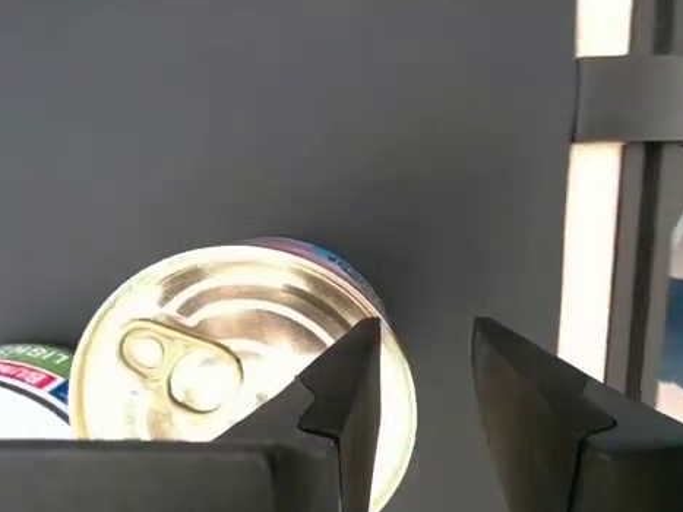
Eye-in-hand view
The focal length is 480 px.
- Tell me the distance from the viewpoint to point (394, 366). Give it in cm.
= 10.9
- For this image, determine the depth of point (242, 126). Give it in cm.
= 15.0
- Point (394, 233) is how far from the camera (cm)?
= 15.2
